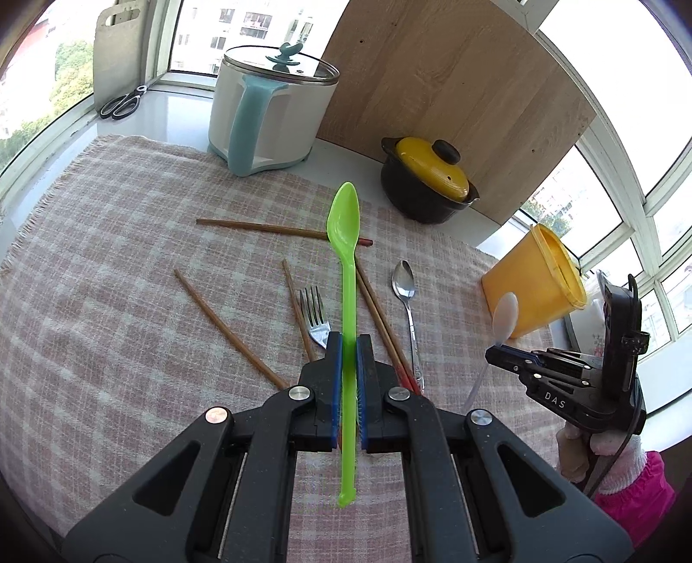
<question>How far into the scene is the wooden board at (453, 86), counting from the camera?
A) 35.8 cm B) 22.6 cm C) 14.3 cm</question>
<answer>A)</answer>
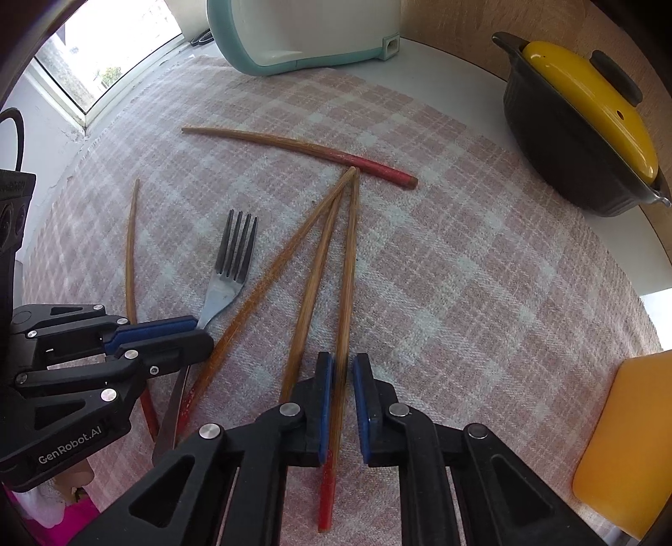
<question>How far into the scene is the surface at (515, 131), counting from the camera?
A) 21.1 cm B) 13.7 cm</question>
<answer>B)</answer>
